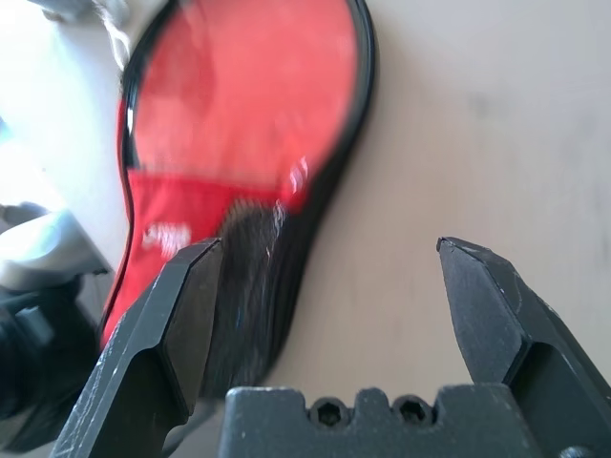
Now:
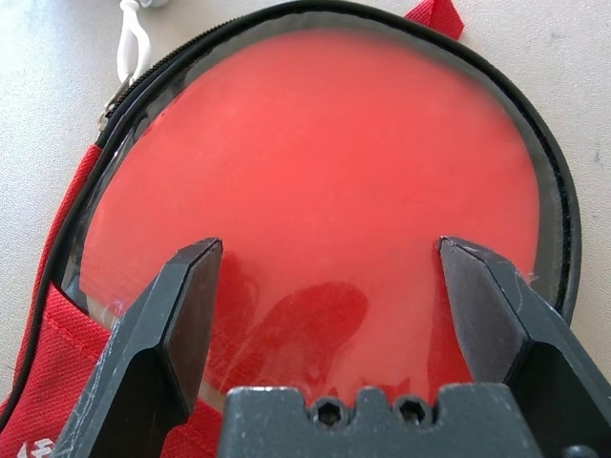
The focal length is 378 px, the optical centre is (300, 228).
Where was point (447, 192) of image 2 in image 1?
[315, 41]
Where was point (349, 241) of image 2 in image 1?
[274, 89]
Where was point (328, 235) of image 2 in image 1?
[262, 91]
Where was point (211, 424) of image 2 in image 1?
[238, 198]
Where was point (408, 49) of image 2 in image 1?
out of view
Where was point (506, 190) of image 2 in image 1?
[346, 25]
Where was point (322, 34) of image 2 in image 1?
out of view
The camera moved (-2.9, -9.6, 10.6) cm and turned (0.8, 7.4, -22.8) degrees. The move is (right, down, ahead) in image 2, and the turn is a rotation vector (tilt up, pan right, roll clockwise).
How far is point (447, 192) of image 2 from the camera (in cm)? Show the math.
Same point in image 1: (315, 41)
Lens distortion: small
Corrected for the turn = (315, 41) rotated by (-0.8, -7.4, 22.8) degrees = (337, 60)
Parallax in y = 60 - 192 = -132 px
Pixels from centre = 60 - 228 = -168 px
Depth = (focal length · move down - pixels from centre · move ahead) / parallax = (378 · (-9.6) - (-168) · 10.6) / (-132) = (-3628.8 - (-1780.8)) / (-132) = -1848 / (-132) = 14.0 cm
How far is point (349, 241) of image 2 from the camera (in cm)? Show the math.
Same point in image 1: (274, 89)
Lens distortion: small
Corrected for the turn = (274, 89) rotated by (-0.8, -7.4, 22.8) degrees = (281, 85)
Parallax in y = 85 - 241 = -156 px
Pixels from centre = 85 - 228 = -143 px
Depth = (focal length · move down - pixels from centre · move ahead) / parallax = (378 · (-9.6) - (-143) · 10.6) / (-156) = (-3628.8 - (-1515.8)) / (-156) = -2113 / (-156) = 13.5 cm
